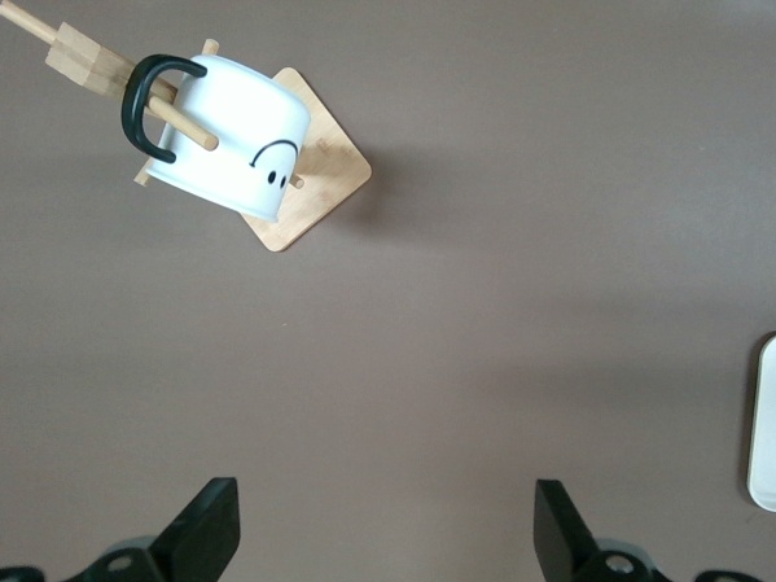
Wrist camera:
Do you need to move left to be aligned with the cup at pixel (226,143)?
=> yes
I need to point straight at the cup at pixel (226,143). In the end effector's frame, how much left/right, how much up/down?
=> 10.8cm left, 15.5cm up
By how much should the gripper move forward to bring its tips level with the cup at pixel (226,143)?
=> 15.5cm
